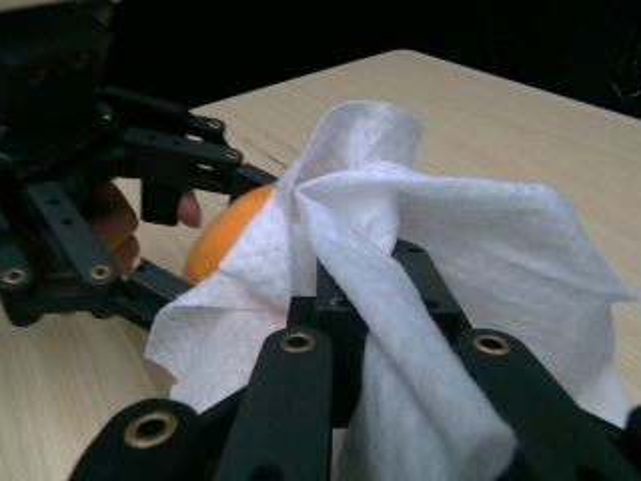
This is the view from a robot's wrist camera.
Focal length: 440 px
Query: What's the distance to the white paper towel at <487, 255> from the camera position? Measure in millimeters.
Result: 107
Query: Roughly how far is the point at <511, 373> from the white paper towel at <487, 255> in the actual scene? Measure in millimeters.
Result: 50
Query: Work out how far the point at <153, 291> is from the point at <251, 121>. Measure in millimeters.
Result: 382
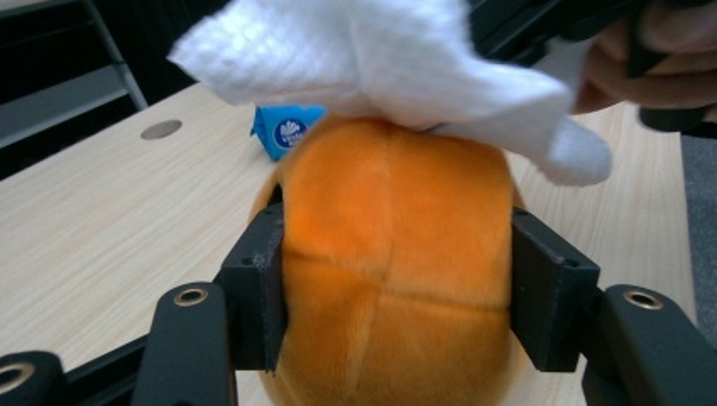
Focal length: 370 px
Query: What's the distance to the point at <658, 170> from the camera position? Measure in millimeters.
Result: 283
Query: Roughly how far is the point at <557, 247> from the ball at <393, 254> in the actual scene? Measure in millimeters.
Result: 34
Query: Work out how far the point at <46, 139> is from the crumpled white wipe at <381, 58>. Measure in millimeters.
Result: 2180
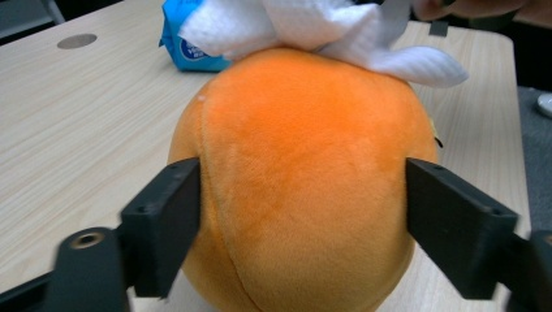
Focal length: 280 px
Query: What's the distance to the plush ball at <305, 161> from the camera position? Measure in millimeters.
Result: 81
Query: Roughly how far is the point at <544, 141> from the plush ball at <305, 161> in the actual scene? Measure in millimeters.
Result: 1416
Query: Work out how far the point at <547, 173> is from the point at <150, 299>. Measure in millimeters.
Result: 1286
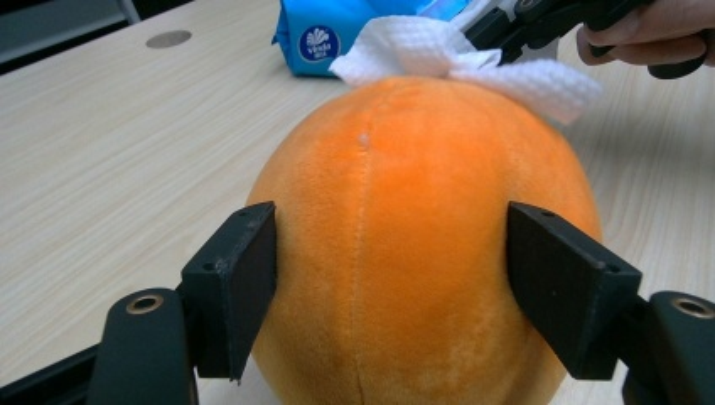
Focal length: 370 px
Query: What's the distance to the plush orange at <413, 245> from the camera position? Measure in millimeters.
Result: 79
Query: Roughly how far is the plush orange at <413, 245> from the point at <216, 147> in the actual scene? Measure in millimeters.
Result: 220
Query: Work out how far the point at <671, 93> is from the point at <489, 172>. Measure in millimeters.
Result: 286
